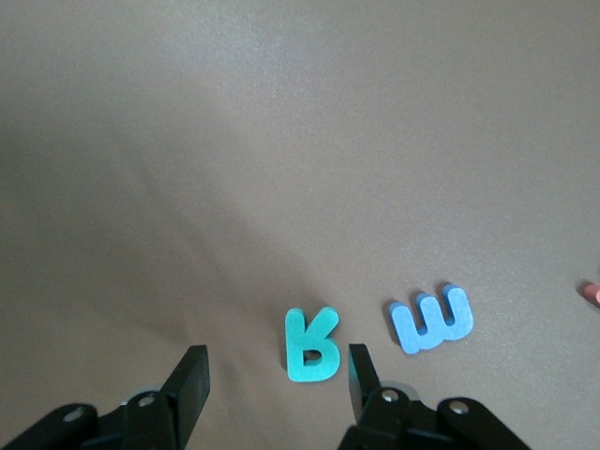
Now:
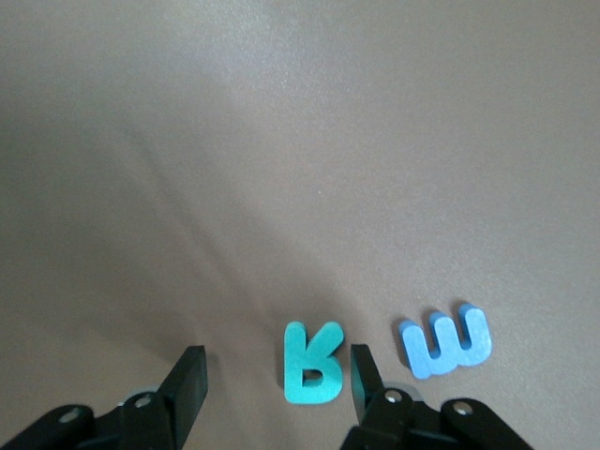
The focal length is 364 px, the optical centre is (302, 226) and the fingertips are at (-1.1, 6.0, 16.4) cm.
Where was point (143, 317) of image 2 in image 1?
[147, 308]
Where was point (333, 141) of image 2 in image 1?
[320, 142]
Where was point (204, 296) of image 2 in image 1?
[205, 287]
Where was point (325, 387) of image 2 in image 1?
[324, 366]
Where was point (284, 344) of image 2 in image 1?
[285, 329]
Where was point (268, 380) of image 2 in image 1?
[272, 361]
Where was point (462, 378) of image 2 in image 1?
[449, 352]
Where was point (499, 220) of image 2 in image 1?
[475, 207]
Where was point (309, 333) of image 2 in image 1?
[308, 317]
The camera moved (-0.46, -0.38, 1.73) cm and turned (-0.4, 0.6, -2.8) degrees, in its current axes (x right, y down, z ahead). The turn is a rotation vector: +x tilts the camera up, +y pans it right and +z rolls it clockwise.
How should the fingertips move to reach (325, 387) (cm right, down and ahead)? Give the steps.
Match in image 1: (324, 366)
Lens distortion: small
Corrected for the turn = (324, 366) rotated by (0.4, -0.6, 2.8) degrees = (313, 364)
Shift in y = 364 - 387 = -23 px
Pixels from centre = 364 - 226 = 138 px
Depth = (focal length * move down - pixels from centre * move ahead) / shift = (364 * (-0.38) - 138 * 1.73) / (-23) = (-138.32 - 238.74) / (-23) = -377.06 / (-23) = 16.4 cm
Right of the camera = (x - centre x) * depth / focal length = (325 - 302) * 16.4 / 364 = 1.0 cm
Down from the camera = (y - centre y) * depth / focal length = (387 - 226) * 16.4 / 364 = 7.3 cm
Offset = (right, down, depth) - fingertips = (1.0, 7.3, 16.4) - (-1.1, 6.0, 16.4) = (2.1, 1.3, 0.0) cm
Between the fingers? maybe
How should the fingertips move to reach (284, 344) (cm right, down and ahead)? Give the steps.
Match in image 1: (285, 329)
Lens distortion: small
Corrected for the turn = (285, 329) rotated by (0.4, -0.6, 2.8) degrees = (276, 325)
Shift in y = 325 - 344 = -19 px
Pixels from centre = 325 - 226 = 99 px
Depth = (focal length * move down - pixels from centre * move ahead) / shift = (364 * (-0.38) - 99 * 1.73) / (-19) = (-138.32 - 171.27) / (-19) = -309.59 / (-19) = 16.3 cm
Right of the camera = (x - centre x) * depth / focal length = (284 - 302) * 16.3 / 364 = -0.8 cm
Down from the camera = (y - centre y) * depth / focal length = (344 - 226) * 16.3 / 364 = 5.3 cm
Offset = (right, down, depth) - fingertips = (-0.8, 5.3, 16.3) - (-1.1, 6.0, 16.4) = (0.3, -0.7, -0.1) cm
Between the fingers? yes
